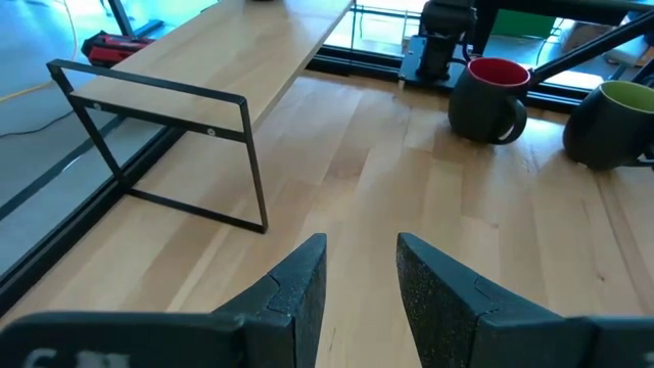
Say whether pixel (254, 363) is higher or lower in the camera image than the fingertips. lower
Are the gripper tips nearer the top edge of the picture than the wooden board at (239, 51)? no
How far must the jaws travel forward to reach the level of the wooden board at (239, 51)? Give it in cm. 33.9
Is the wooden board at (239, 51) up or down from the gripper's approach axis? up
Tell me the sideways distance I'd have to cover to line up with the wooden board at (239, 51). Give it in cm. 12.2 left
